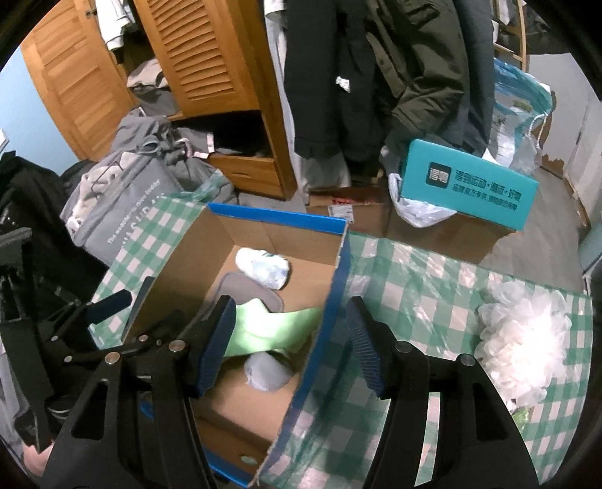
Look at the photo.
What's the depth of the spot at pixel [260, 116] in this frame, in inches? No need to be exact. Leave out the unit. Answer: 27
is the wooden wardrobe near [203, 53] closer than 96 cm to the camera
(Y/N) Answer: Y.
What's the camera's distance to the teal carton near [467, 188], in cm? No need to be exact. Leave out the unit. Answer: 38
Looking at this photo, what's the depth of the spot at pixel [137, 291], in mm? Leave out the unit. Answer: 420
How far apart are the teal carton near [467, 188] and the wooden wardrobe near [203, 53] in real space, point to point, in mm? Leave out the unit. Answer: 805
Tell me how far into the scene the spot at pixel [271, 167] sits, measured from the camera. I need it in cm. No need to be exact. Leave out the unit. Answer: 83
